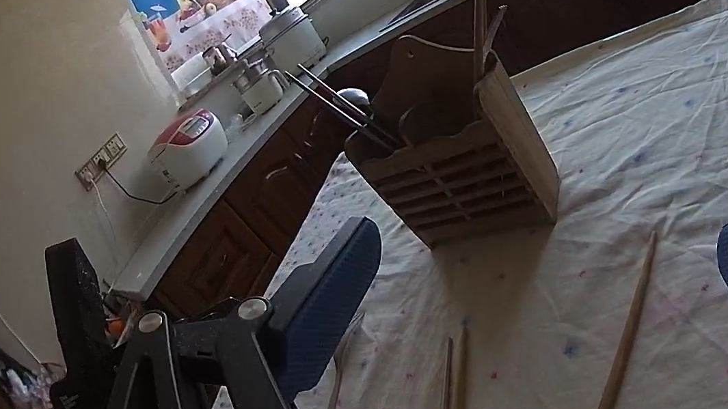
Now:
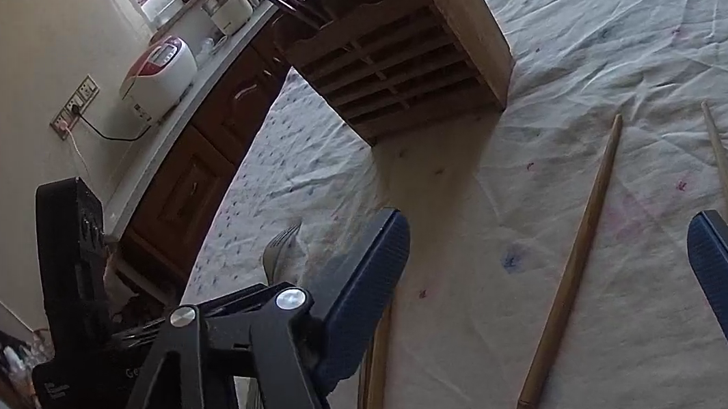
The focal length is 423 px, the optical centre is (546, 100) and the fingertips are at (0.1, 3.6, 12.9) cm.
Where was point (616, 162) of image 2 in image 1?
[652, 270]
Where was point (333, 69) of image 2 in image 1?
[404, 185]
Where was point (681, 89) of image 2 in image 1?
[704, 208]
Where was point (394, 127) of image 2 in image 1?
[453, 235]
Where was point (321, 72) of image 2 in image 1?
[392, 186]
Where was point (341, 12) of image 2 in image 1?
[417, 141]
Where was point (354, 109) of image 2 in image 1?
[419, 218]
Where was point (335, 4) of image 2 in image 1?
[410, 133]
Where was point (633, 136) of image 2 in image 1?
[666, 249]
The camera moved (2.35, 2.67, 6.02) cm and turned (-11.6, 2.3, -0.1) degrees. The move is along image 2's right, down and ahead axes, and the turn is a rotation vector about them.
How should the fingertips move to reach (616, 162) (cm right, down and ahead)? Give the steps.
In image 1: (652, 270)
Lens distortion: too large to triangulate
Depth ~ 22.9 cm
Right of the camera ~ 3.9 cm
Down from the camera ~ 3.5 cm
Offset = (right, down, depth) - fingertips = (3.9, 3.5, 22.9) - (0.1, 3.6, 12.9) = (3.8, -0.1, 10.0) cm
Between the fingers? no
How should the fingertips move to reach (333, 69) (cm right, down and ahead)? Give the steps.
In image 1: (404, 185)
Lens distortion: too large to triangulate
Depth ~ 29.3 cm
Right of the camera ~ -16.3 cm
Down from the camera ~ -2.4 cm
Offset = (right, down, depth) - fingertips = (-16.3, -2.4, 29.3) - (0.1, 3.6, 12.9) = (-16.4, -6.0, 16.4) cm
Between the fingers? no
